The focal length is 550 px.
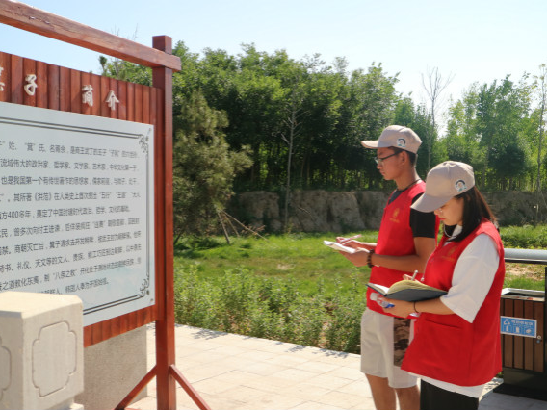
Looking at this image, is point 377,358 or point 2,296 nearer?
point 2,296

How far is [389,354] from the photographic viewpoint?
309 centimetres

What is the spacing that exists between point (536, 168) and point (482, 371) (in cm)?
3491

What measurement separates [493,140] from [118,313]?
3462 centimetres

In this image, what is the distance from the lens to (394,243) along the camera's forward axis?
3166mm

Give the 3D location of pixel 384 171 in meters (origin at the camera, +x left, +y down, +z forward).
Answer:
(-0.66, -0.20, 3.28)

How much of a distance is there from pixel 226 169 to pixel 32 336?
57.0ft

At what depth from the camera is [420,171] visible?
97.8 ft

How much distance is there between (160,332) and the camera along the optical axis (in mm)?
3838

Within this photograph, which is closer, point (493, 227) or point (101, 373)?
point (493, 227)

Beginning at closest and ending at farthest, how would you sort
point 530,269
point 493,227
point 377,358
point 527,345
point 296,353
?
point 493,227 → point 377,358 → point 527,345 → point 296,353 → point 530,269

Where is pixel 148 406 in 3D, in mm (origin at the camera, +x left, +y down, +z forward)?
(1037, 1677, 4590)

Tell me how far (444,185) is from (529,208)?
31.2 metres

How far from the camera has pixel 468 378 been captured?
2.36 meters

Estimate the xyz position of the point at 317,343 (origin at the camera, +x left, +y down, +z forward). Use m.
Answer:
(-0.53, 1.66, 6.67)

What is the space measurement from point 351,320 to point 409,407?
11.6ft

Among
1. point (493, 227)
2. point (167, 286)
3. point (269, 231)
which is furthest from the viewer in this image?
point (269, 231)

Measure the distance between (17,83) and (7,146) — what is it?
1.09 ft

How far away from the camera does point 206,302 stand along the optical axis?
25.1ft

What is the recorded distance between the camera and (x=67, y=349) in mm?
1929

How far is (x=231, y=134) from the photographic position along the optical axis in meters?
27.6

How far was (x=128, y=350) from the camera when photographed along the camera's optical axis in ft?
15.3

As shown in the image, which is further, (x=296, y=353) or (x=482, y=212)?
(x=296, y=353)
